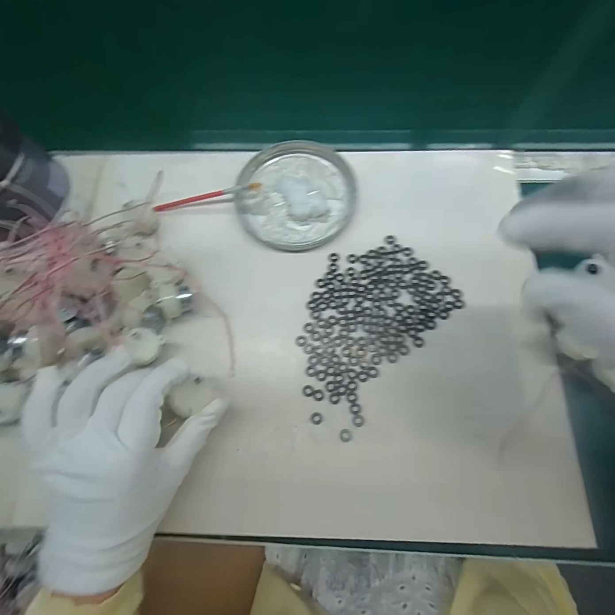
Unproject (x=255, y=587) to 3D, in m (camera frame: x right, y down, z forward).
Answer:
(-0.055, 0.299, 0.330)

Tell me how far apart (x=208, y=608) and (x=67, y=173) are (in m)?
0.493

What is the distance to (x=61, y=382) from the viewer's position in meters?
0.215

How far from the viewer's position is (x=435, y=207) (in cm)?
32.7

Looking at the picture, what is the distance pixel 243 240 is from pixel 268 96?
0.764 metres

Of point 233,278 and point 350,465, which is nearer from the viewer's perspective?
point 350,465

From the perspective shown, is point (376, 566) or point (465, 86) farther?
point (465, 86)

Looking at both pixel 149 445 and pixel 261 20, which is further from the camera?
pixel 261 20

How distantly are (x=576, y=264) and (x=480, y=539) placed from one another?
0.235m

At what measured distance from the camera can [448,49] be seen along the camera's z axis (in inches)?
31.42

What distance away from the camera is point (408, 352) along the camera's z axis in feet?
0.953

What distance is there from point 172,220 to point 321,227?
6.47 inches

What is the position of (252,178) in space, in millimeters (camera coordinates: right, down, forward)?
(-62, -146, 351)

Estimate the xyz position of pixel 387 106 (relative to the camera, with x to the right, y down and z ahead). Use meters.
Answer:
(0.235, -0.590, 0.909)

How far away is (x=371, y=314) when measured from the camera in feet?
0.995

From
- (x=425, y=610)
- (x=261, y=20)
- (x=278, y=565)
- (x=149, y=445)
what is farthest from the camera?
(x=261, y=20)

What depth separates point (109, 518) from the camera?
201mm

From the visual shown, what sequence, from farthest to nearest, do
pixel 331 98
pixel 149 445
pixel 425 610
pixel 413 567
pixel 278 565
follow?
1. pixel 331 98
2. pixel 278 565
3. pixel 413 567
4. pixel 425 610
5. pixel 149 445

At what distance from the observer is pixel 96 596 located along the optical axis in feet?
0.654

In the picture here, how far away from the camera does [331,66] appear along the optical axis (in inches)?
34.26

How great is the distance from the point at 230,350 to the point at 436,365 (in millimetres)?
194

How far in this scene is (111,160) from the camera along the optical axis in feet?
1.188

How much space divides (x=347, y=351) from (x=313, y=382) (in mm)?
43
